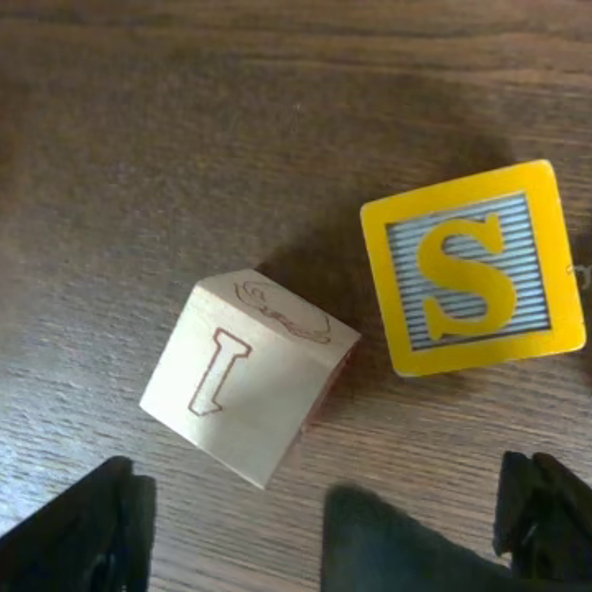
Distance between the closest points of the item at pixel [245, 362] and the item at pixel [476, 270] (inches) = 0.4
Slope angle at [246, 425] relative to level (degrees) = 2
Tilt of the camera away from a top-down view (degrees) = 18
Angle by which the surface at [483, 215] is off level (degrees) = 1
